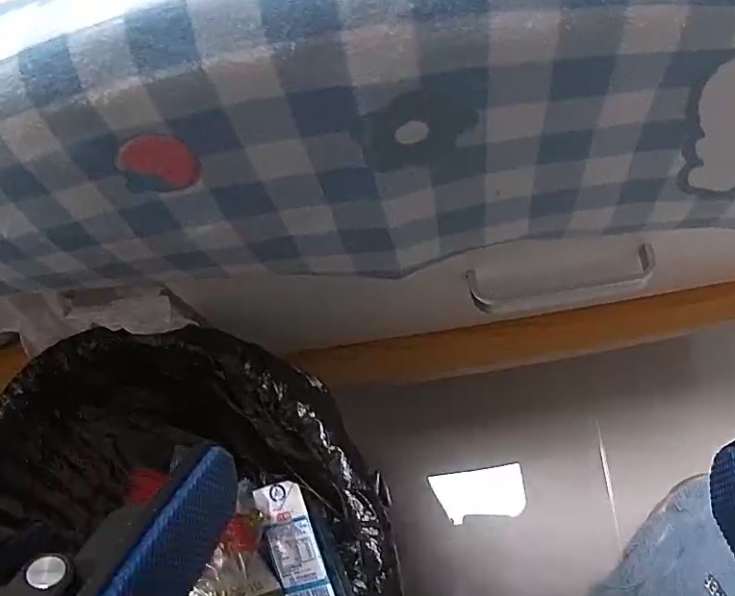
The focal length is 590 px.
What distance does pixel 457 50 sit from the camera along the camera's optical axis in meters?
0.12

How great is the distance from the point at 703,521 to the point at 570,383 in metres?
0.18

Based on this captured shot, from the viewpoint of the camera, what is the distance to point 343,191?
0.522 feet

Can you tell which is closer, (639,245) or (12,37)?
(12,37)

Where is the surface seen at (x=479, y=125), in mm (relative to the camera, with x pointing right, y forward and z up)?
(27, 139, 42)

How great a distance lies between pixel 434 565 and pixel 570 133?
43.6 centimetres

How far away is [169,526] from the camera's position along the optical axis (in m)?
0.09

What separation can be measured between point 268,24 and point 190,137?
3.8cm

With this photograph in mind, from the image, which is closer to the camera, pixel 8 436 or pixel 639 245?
pixel 639 245

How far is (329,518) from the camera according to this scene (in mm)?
456

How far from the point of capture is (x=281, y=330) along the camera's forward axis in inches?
13.59

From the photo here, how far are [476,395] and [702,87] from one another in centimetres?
42.7

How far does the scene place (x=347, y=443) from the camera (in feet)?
0.88

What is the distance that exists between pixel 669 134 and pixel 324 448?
0.645 feet

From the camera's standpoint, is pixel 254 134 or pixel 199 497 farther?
pixel 254 134

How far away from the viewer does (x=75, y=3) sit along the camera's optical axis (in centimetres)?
11.2

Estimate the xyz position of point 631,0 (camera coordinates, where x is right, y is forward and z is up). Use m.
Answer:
(0.052, 0.102, 0.062)

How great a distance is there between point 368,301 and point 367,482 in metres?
0.10

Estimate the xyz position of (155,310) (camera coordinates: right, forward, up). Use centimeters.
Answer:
(-11.1, 29.4, -0.7)

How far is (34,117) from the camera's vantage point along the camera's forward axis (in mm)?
122

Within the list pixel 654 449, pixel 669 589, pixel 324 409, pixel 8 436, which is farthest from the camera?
pixel 654 449

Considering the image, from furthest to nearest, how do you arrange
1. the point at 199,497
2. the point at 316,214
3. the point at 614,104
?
1. the point at 316,214
2. the point at 614,104
3. the point at 199,497

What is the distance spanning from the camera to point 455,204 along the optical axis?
0.558 feet
